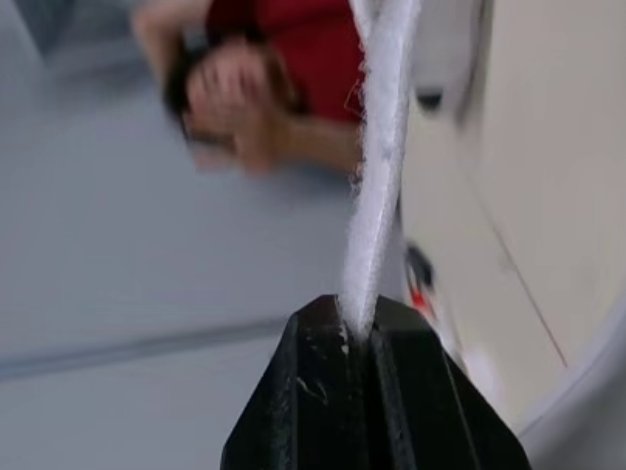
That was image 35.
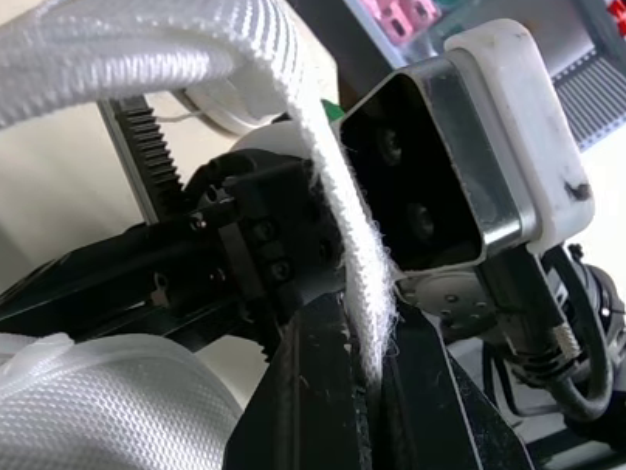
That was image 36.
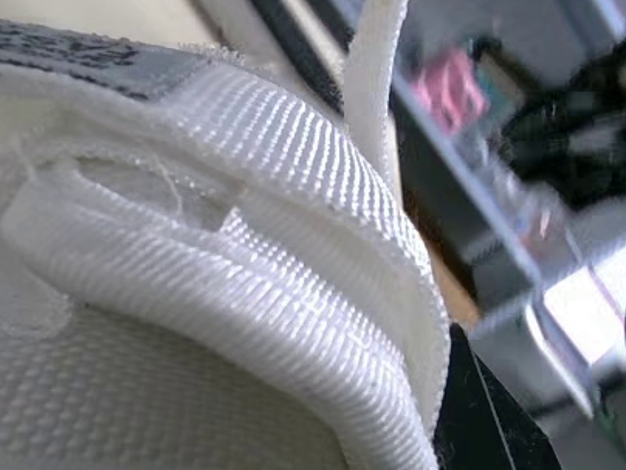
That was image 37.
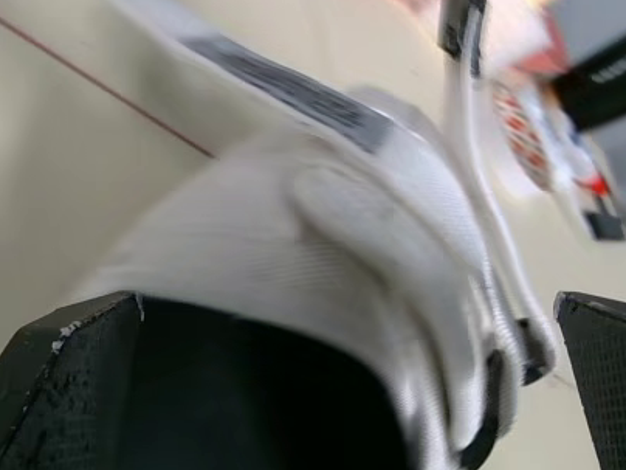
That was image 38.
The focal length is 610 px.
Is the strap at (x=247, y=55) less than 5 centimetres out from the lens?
No.

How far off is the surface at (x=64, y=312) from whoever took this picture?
Roughly 8.4 centimetres.

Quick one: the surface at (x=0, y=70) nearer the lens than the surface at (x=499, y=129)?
Yes.

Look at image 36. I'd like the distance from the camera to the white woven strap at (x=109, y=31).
Roughly 6.2 centimetres.

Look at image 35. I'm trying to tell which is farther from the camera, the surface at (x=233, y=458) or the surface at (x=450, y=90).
The surface at (x=450, y=90).

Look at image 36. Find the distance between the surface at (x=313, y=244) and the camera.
Roughly 14.2 centimetres.

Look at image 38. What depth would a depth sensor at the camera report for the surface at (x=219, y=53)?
Roughly 13.0 centimetres.

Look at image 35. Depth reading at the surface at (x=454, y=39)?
Roughly 37.4 centimetres.

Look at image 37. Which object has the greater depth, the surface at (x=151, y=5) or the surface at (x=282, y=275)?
The surface at (x=151, y=5).

